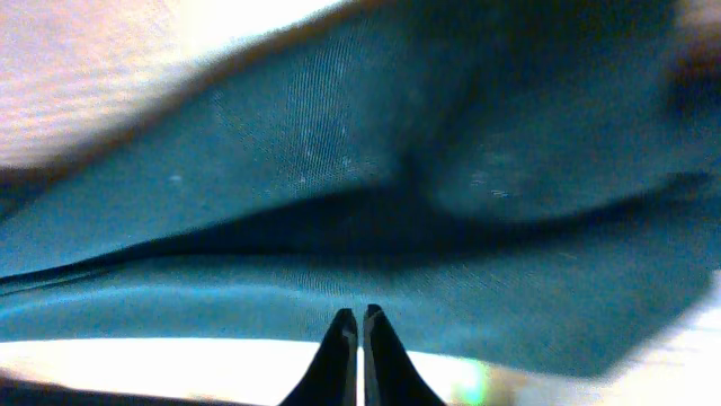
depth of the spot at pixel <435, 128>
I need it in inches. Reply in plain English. Looks like 4.8 in.
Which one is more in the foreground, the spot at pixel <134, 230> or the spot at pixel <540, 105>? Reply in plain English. Closer: the spot at pixel <540, 105>
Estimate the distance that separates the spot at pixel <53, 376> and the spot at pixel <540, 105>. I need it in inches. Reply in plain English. 18.4 in or so.
